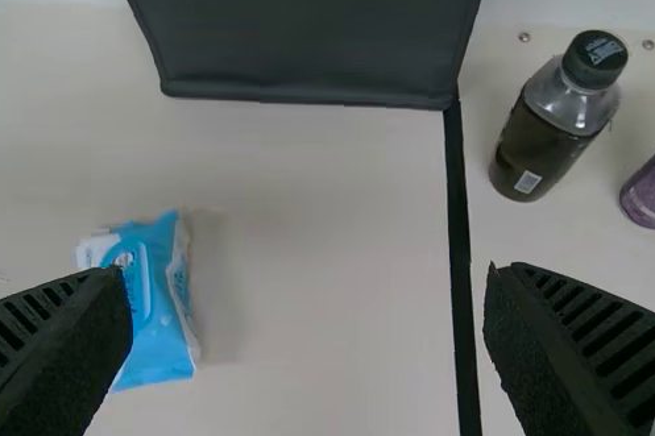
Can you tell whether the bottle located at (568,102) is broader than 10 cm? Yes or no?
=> No.
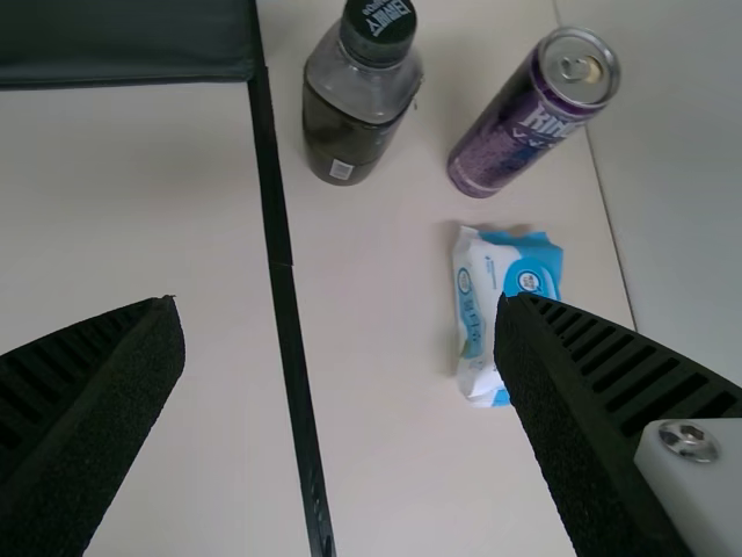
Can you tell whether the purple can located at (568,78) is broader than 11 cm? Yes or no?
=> No.
